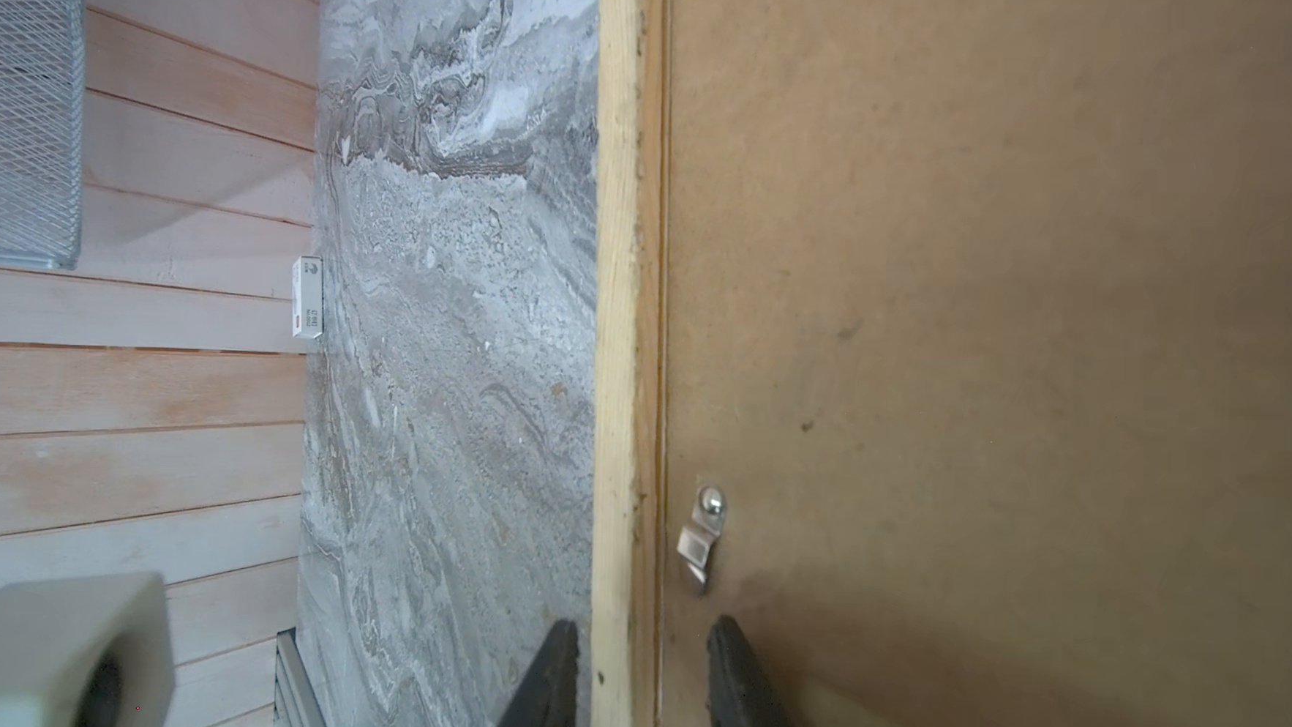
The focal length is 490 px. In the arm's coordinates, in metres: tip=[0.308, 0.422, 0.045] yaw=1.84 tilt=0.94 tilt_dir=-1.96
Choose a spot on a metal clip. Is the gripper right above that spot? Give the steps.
Metal clip: at (703, 539)
Spot straight below the gripper: (694, 617)
Gap right in the image ≈ 0.002 m
Gap up in the image ≈ 0.016 m
Image right, in the arm's axes = (cos(yaw), sin(yaw)) = (cos(1.84), sin(1.84)) = (-0.266, 0.964)
Image up, in the arm's axes = (-sin(yaw), cos(yaw)) = (-0.964, -0.266)
Move = gap right * image right + gap up * image up = 0.002 * (-0.266, 0.964) + 0.016 * (-0.964, -0.266) = (-0.016, -0.002) m
Goal = tip + move = (0.308, 0.422) + (-0.016, -0.002) = (0.292, 0.420) m
Length of the move = sqrt((-0.016)^2 + (-0.002)^2) = 0.016 m
Lined up (within 0.02 m)? 0.016 < 0.02, so yes
